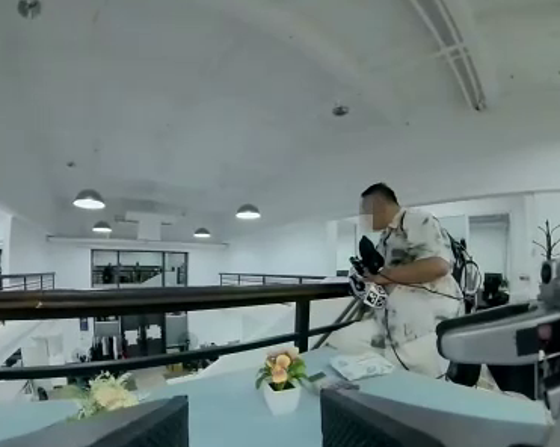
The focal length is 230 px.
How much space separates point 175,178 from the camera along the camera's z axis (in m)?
4.670

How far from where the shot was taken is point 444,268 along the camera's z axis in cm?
82.0

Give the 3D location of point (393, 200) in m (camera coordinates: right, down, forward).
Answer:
(0.607, -0.142, 1.211)

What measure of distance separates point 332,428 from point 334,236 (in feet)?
14.843

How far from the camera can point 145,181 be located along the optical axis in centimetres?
451.9

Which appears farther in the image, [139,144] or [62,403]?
[139,144]

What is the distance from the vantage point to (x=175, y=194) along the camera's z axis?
205.56 inches

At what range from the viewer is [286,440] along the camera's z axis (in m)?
0.297

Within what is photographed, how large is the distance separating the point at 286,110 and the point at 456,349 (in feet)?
12.073

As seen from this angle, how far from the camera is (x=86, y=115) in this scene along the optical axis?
2.531 m

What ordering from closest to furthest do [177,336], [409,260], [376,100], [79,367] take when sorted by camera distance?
[79,367] < [409,260] < [376,100] < [177,336]

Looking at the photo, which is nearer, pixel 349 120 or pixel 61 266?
pixel 349 120

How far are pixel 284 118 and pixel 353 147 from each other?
140.7 cm

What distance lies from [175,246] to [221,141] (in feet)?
11.453

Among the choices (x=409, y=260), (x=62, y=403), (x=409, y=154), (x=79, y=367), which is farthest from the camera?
(x=409, y=154)

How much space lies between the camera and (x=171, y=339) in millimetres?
5715

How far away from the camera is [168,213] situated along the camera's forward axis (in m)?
5.602

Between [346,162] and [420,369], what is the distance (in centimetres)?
396.0

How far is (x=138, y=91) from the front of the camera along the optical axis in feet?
8.347

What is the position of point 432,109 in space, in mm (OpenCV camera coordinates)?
(2321, -1833, 3206)

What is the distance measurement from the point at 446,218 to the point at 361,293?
437.7 cm

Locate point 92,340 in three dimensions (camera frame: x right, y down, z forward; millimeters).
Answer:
(-4875, 2818, 4219)

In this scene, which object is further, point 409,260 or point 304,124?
point 304,124
